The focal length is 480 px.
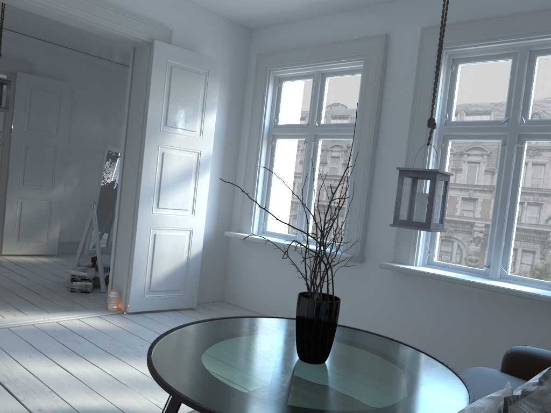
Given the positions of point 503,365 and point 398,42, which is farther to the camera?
point 398,42

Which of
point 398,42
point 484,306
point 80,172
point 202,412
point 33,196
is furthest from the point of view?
point 80,172

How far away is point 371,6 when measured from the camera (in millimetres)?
3952

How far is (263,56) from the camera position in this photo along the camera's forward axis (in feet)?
15.3

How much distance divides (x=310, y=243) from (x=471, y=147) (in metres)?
1.59

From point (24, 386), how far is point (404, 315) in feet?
8.46

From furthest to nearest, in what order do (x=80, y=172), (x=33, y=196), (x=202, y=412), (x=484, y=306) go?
(x=80, y=172), (x=33, y=196), (x=484, y=306), (x=202, y=412)

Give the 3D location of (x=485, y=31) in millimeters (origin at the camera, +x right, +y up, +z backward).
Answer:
(1436, 1260, -3270)

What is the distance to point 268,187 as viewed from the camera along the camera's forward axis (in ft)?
15.5

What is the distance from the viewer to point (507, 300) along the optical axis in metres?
3.17

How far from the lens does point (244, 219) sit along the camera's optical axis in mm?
4752

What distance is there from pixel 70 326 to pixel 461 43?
3548 millimetres

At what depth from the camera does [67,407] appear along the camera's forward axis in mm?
2385

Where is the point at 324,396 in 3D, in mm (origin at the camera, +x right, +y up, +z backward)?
(167, -624, -1640)

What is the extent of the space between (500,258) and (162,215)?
272 centimetres

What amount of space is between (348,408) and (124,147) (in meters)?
3.38

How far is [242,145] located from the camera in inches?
193

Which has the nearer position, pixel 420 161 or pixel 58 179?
pixel 420 161

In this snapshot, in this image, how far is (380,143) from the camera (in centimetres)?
385

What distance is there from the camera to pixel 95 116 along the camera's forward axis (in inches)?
271

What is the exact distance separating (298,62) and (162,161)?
1.53m

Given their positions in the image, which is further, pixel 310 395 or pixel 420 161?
pixel 420 161

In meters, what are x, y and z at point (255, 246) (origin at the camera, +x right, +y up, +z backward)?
(-0.20, -0.31, -4.72)
